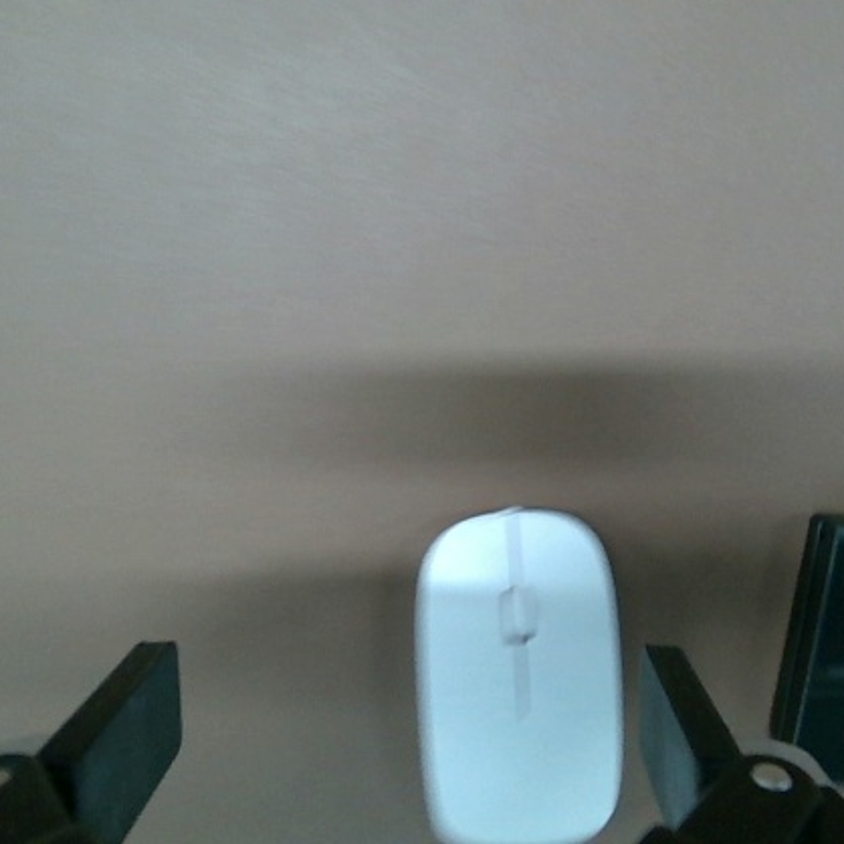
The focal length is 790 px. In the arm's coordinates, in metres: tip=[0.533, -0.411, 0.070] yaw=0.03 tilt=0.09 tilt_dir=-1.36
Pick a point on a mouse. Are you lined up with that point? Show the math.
Mouse: pixel (517, 673)
Spot straight below the gripper: (423, 521)
Error right in the image ≈ 0.028 m
Error up in the image ≈ -0.039 m
Image right, in the arm's axes = (cos(yaw), sin(yaw)) = (cos(0.03), sin(0.03)) = (1.000, 0.030)
Image up, in the arm's axes = (-sin(yaw), cos(yaw)) = (-0.030, 1.000)
Move = error right * image right + error up * image up = 0.028 * (1.000, 0.030) + (-0.039) * (-0.030, 1.000) = (0.029, -0.038) m
New position = tip + move = (0.533, -0.411) + (0.029, -0.038) = (0.562, -0.449) m
Length of the move = sqrt(0.029^2 + (-0.038)^2) = 0.048 m
Lined up (within 0.02 m)? 0.048 >= 0.02, so no
